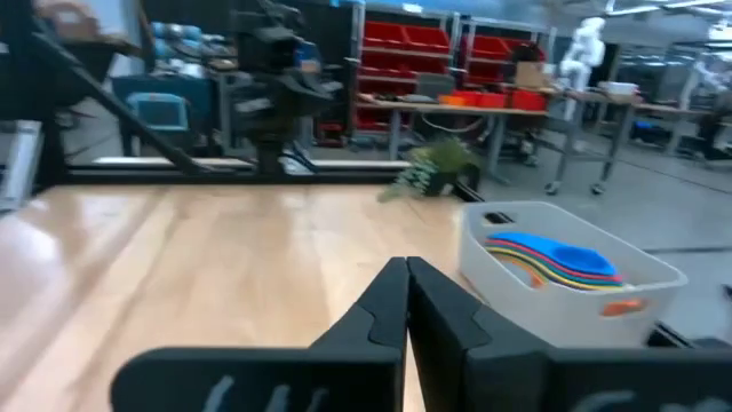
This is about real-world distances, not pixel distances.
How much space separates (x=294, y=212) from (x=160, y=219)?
19.4 centimetres

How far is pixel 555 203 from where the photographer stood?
10.294 feet

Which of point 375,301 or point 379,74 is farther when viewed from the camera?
point 379,74

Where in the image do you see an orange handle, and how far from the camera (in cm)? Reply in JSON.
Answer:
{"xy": [625, 306], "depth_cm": 31.2}

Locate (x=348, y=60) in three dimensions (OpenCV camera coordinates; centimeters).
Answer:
(-19.3, -155.1, 386.8)

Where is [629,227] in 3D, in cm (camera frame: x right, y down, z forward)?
(196.3, 13.8, 274.5)

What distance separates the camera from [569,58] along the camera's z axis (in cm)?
305.2

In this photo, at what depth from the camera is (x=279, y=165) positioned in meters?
0.716

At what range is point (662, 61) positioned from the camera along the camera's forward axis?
4518 mm

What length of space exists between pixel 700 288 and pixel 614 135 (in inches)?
71.97

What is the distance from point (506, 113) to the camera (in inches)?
136.36

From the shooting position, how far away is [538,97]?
3.409 m

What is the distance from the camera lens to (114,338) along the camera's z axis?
0.314m

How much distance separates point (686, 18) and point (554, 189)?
3056 millimetres

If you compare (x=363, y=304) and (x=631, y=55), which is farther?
(x=631, y=55)

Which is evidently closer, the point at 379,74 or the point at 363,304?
the point at 363,304

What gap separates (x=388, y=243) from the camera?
522 millimetres

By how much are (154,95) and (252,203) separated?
2.160m
